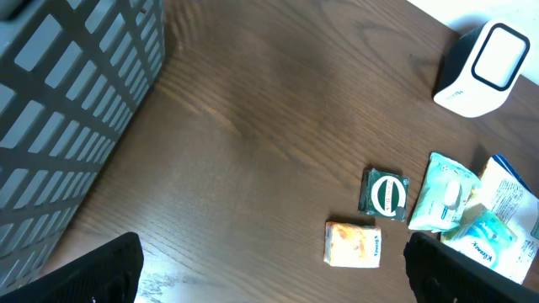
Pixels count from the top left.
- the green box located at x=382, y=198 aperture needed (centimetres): 7
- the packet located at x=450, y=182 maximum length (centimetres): 11
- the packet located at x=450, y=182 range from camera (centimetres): 40
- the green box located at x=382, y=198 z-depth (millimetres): 379
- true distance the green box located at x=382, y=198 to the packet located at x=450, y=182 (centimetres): 11
